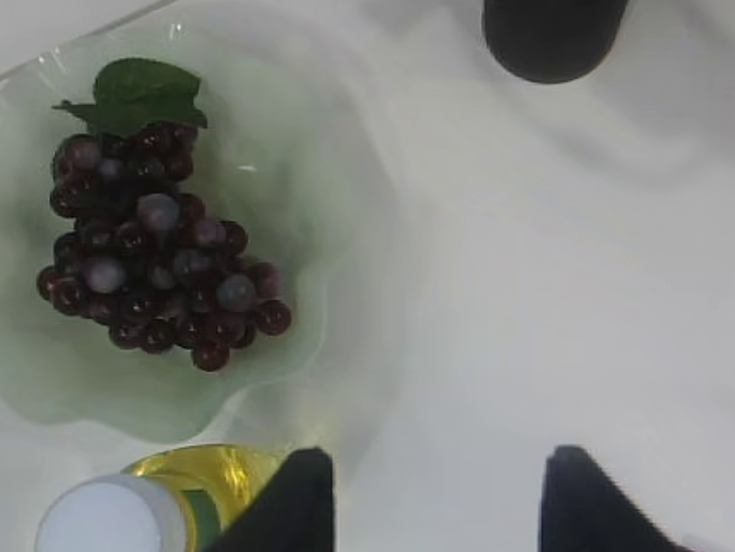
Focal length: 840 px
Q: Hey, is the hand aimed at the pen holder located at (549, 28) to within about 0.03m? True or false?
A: false
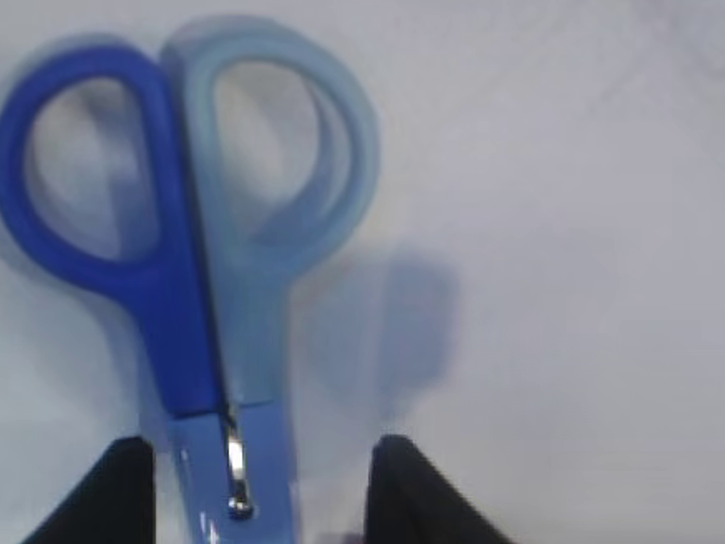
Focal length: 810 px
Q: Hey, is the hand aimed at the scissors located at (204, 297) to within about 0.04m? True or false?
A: true
